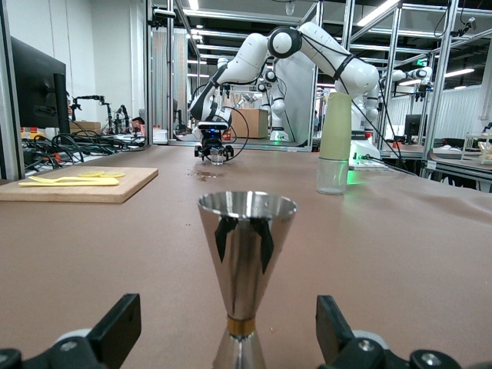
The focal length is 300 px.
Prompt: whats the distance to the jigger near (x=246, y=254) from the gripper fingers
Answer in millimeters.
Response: Approximately 47 mm.

